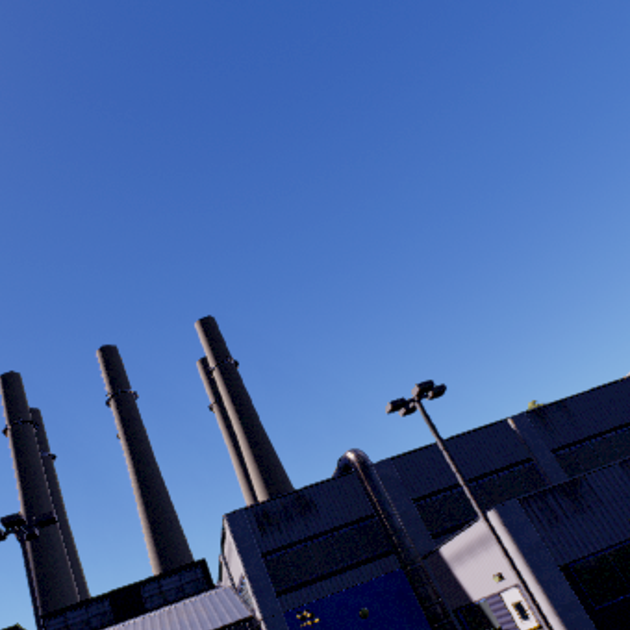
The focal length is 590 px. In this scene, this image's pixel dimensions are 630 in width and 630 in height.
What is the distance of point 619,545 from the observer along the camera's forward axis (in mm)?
21732

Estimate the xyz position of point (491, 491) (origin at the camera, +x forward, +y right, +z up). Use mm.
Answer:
(30843, 8595, -9162)

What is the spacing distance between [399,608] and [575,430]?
13864 mm

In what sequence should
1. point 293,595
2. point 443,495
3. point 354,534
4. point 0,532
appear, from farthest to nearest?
point 443,495 → point 354,534 → point 293,595 → point 0,532

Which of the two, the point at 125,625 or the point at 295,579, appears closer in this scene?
the point at 295,579

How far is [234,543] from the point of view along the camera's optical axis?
1051 inches

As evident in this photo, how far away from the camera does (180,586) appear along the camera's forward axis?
34.6 metres

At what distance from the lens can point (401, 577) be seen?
89.8 feet

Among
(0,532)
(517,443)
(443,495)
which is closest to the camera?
(0,532)

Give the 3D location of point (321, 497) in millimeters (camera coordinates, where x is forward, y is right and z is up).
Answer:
(28985, 185, -9245)

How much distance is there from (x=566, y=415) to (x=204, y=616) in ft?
71.5

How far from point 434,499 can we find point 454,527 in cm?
158

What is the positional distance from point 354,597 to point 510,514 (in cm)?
917

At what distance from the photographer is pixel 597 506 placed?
883 inches

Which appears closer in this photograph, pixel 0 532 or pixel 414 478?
pixel 0 532

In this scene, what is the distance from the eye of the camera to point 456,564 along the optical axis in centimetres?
2529

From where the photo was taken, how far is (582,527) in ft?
71.7

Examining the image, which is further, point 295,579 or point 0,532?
point 295,579

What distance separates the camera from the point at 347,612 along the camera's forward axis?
85.3 ft

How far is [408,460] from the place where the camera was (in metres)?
31.0

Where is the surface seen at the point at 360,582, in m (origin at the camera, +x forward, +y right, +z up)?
(26.65, 1.97, -12.44)

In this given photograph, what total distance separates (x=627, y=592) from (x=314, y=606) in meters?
12.1

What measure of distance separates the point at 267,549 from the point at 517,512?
11468 millimetres
